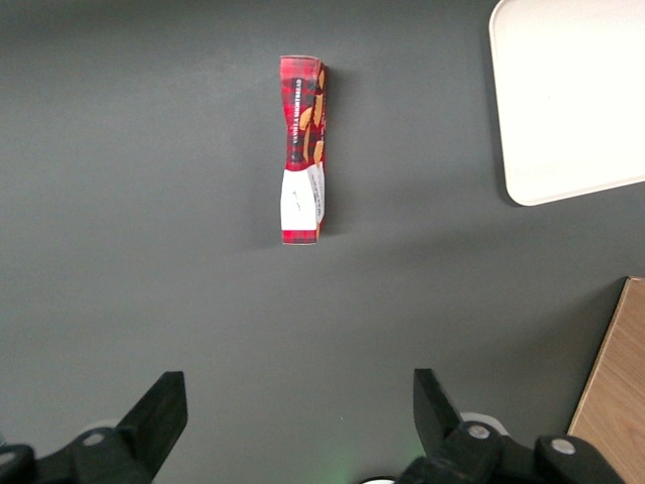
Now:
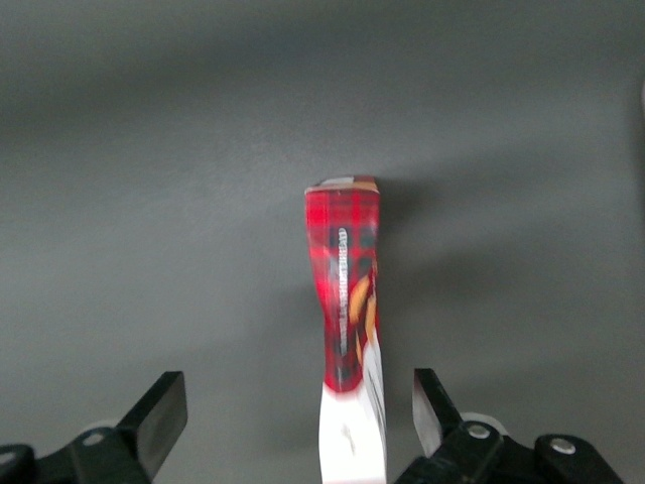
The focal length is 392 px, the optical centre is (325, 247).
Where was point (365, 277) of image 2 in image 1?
[310, 107]
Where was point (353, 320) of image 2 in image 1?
[302, 128]
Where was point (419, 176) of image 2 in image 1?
[354, 67]
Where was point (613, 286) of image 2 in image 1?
[467, 146]
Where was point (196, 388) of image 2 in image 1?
[209, 200]
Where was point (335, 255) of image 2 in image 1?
[293, 93]
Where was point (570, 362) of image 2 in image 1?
[440, 194]
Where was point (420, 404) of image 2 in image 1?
on the gripper
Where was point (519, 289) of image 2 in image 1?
[411, 145]
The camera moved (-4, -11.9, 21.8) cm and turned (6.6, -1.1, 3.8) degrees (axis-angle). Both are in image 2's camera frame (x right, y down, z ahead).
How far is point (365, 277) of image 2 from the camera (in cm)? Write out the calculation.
Same point in image 1: (310, 107)
Lens distortion: small
With the camera's turn undone = (310, 107) rotated by (-6.6, 1.1, -3.8) degrees = (310, 157)
Disparity in y = 157 − 277 = -120 px
Pixels from centre = 157 − 247 = -90 px
Depth = (focal length × move down − pixels from centre × move ahead) ÷ disparity = (392 × (-11.9) − (-90) × 21.8) ÷ (-120) = (-4664.8 − (-1962)) ÷ (-120) = -2702.8 ÷ (-120) = 22.5 cm
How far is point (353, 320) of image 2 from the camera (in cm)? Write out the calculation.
Same point in image 1: (302, 128)
Lens distortion: small
With the camera's turn undone = (302, 128) rotated by (-6.6, 1.1, -3.8) degrees = (304, 177)
Disparity in y = 177 − 320 = -143 px
Pixels from centre = 177 − 247 = -70 px
Depth = (focal length × move down − pixels from centre × move ahead) ÷ disparity = (392 × (-11.9) − (-70) × 21.8) ÷ (-143) = (-4664.8 − (-1526)) ÷ (-143) = -3138.8 ÷ (-143) = 21.9 cm
